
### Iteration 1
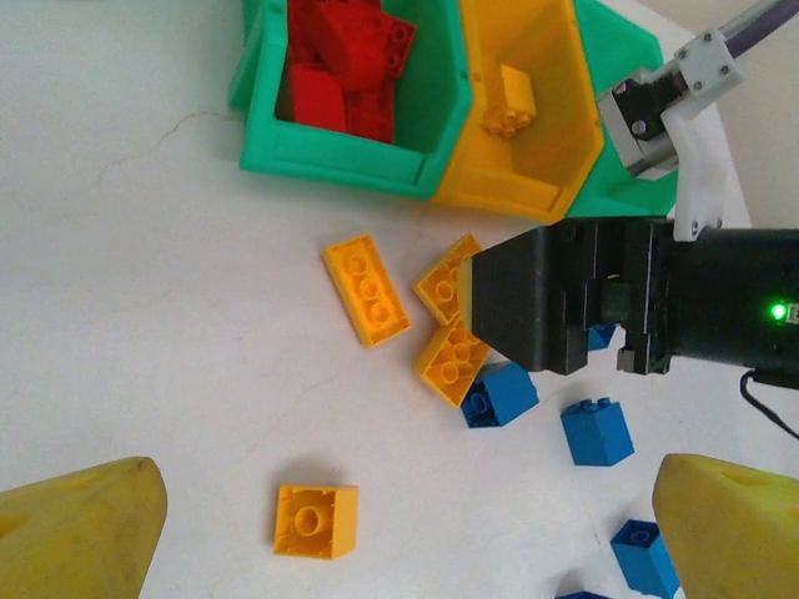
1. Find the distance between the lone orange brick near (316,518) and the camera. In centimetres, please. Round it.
roughly 24 centimetres

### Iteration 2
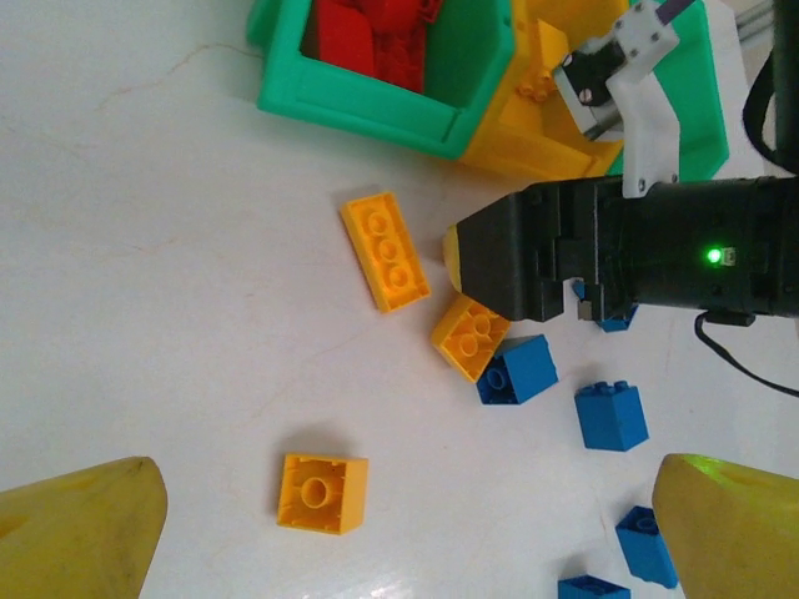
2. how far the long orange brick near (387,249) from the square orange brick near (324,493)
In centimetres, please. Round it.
roughly 13 centimetres
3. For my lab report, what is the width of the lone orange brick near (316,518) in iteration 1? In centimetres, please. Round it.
roughly 4 centimetres
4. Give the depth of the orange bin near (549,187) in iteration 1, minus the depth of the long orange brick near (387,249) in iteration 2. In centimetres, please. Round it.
8 centimetres
